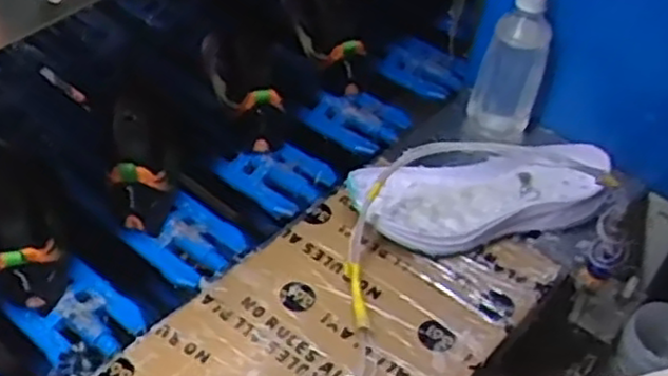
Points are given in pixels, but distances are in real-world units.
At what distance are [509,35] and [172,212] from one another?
41.4 centimetres

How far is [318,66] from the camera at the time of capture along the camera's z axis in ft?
3.32

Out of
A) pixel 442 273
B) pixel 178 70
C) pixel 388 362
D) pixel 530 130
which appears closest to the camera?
pixel 388 362

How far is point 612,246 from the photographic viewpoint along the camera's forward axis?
77.6cm

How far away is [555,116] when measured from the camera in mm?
947

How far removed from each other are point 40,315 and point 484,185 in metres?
0.47

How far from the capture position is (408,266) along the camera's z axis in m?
0.81

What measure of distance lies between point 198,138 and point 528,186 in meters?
0.40

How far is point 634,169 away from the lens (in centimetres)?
91.5

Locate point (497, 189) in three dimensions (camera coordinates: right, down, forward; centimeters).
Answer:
(17.0, 0.2, 83.7)

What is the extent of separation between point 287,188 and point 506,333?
0.30m

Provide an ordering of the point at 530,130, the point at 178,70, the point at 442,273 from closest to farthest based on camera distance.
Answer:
the point at 442,273
the point at 530,130
the point at 178,70

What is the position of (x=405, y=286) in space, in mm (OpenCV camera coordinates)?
(70, 97, 779)

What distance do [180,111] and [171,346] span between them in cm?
40.7

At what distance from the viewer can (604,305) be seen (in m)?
0.86

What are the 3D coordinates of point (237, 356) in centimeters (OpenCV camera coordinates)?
(-8.7, 15.2, 70.3)

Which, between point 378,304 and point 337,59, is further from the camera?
point 337,59

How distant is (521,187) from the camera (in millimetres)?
838

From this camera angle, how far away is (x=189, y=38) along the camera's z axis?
119.9cm

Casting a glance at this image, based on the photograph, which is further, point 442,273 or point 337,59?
point 337,59

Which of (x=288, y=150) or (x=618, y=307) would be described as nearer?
(x=618, y=307)

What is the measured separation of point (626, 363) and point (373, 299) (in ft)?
0.98

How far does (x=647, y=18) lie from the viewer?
34.79 inches
